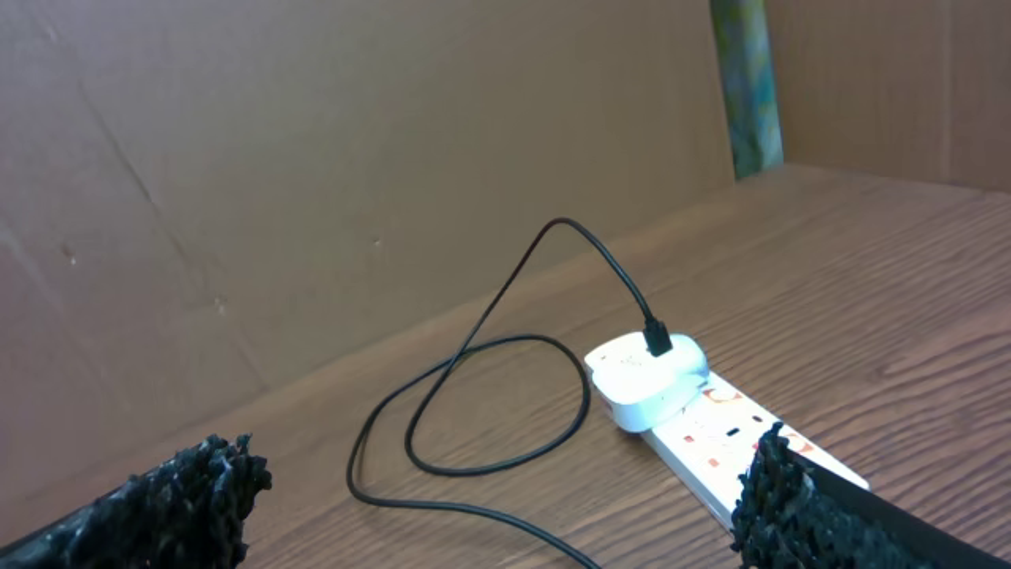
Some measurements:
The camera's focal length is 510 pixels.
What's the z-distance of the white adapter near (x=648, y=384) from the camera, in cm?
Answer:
The camera is 31.3 centimetres from the white adapter near (x=648, y=384).
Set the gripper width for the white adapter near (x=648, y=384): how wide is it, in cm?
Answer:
About 7.0 centimetres.
